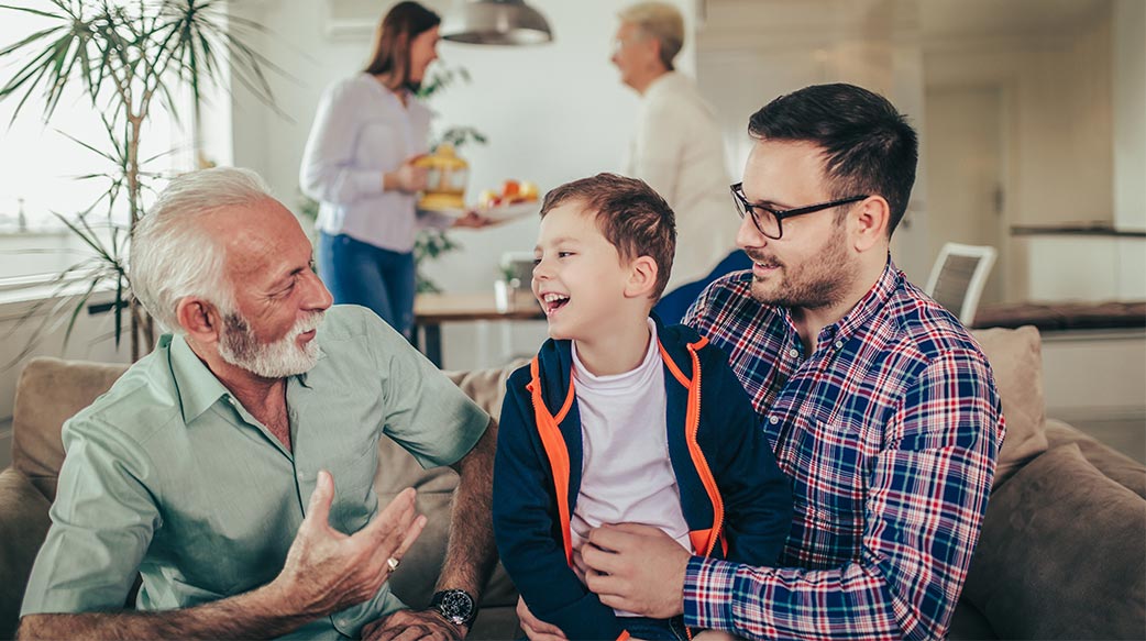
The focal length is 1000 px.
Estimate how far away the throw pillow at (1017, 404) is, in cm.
200.6
